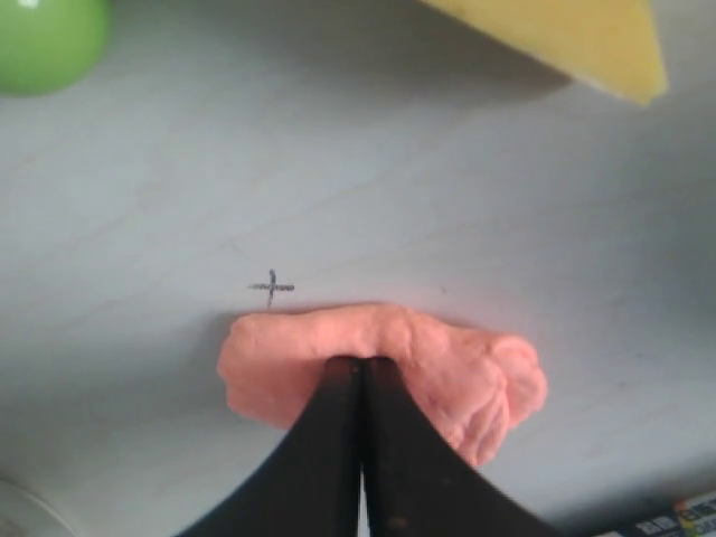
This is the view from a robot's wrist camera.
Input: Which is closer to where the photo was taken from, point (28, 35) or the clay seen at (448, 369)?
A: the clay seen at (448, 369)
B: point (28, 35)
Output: B
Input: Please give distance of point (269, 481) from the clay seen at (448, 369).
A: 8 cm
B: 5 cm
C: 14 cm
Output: B
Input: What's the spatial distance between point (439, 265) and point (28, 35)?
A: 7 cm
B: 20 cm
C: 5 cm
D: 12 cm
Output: A
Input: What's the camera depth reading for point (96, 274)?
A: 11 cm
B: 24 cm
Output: A
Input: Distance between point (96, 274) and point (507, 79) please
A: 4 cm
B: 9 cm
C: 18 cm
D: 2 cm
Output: B
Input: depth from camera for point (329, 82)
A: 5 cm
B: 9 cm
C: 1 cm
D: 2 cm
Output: B
